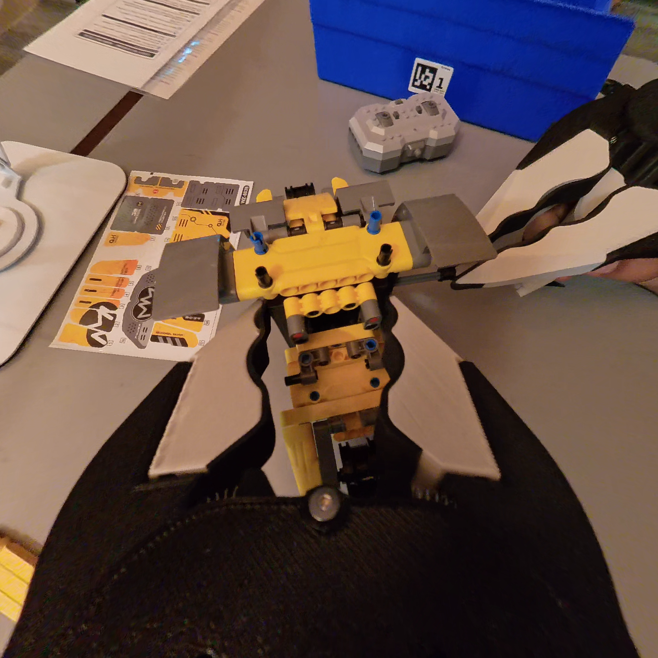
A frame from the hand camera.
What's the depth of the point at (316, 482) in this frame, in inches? Approx. 5 in
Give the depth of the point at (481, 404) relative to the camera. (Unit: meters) Approx. 0.08 m
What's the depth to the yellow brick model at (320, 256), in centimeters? Approx. 11 cm
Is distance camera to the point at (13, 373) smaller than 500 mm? Yes
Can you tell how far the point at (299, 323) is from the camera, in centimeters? Approx. 11 cm
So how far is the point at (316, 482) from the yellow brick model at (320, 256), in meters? Approx. 0.10 m
